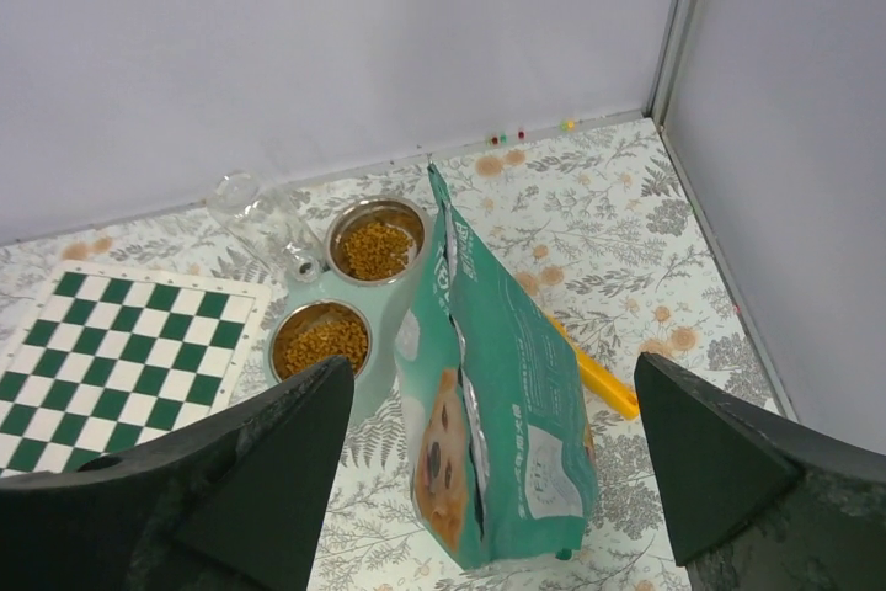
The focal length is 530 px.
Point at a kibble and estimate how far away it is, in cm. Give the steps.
Position in the image: (377, 245)
Endpoints: (346, 257), (412, 243)
Span in pixels = √((412 - 346)² + (257 - 243)²) = 67 px
True span ≈ 8.7 cm
Distance = focal length · true span / span in pixels = 530 · 8.7 / 67 = 68.8 cm
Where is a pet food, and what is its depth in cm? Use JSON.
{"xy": [496, 421], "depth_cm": 27.8}
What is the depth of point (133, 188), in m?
0.752
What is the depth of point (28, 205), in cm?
73.7
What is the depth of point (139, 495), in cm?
6.3
